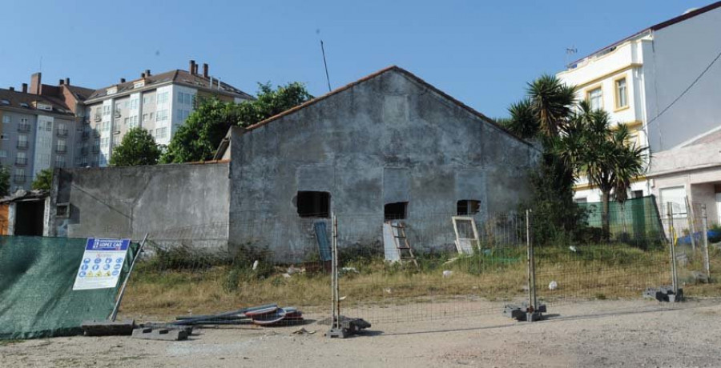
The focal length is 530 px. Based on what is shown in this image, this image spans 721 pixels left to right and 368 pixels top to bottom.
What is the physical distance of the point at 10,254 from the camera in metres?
8.62

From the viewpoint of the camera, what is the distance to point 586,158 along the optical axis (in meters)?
18.7

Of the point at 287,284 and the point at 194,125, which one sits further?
the point at 194,125

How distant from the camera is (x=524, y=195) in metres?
19.2

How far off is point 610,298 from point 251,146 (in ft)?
35.5

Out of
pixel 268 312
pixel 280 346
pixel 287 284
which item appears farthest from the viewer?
pixel 287 284

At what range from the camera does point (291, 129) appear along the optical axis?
17078 millimetres

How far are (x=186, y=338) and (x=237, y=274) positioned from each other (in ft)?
15.9

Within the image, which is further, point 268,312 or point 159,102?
point 159,102

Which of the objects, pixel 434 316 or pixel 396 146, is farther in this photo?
pixel 396 146

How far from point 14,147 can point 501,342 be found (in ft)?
280

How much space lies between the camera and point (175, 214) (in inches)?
645

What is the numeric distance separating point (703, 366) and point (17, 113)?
8782 cm

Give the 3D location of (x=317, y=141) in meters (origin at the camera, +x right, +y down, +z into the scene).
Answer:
(-1.40, -1.40, 17.30)

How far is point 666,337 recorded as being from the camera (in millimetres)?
7309

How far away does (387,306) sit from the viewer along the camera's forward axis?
10.6 meters

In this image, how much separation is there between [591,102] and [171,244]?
83.7ft

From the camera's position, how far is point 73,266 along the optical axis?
8844mm

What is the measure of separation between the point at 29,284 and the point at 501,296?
8.96 m

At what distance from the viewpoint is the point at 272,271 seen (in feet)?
49.2

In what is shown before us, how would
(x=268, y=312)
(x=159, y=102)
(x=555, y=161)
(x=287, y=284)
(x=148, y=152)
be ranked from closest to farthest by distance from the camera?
(x=268, y=312) → (x=287, y=284) → (x=555, y=161) → (x=148, y=152) → (x=159, y=102)

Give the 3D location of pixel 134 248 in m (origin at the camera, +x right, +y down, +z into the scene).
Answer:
(-3.96, 1.13, 9.27)

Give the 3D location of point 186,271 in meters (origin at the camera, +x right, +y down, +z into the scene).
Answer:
(-4.54, 2.28, 13.75)
